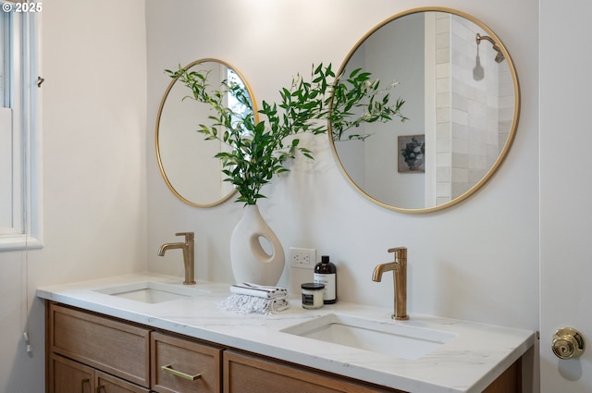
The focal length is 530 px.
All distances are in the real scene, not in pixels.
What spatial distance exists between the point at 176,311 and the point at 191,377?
0.26 metres

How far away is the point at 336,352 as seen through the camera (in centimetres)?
132

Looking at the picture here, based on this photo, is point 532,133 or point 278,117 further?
point 278,117

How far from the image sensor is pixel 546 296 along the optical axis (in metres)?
1.33

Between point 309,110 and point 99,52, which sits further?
point 99,52

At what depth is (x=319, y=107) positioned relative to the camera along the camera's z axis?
1.93 m

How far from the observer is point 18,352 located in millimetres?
2188

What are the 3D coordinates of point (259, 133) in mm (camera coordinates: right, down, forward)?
(-133, -229, 1920)

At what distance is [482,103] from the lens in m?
1.60

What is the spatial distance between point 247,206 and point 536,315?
105 cm

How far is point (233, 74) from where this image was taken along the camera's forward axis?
2.24 m

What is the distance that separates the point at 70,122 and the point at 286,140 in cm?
100

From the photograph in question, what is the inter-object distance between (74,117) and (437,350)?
1.84m

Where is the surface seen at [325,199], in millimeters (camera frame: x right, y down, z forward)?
(109, 10, 1964)

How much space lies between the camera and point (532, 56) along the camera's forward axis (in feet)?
5.01

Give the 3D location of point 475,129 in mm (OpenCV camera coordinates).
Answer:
(551, -204, 1611)

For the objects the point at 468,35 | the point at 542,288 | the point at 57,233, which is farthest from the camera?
the point at 57,233

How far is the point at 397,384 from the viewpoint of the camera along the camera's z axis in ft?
3.81

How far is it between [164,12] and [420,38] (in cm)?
137

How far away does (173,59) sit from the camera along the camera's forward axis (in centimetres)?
249

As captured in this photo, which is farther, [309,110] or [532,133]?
[309,110]

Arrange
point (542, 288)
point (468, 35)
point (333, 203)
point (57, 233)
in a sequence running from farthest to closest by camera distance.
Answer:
point (57, 233) → point (333, 203) → point (468, 35) → point (542, 288)

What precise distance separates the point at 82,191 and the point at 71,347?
27.1 inches
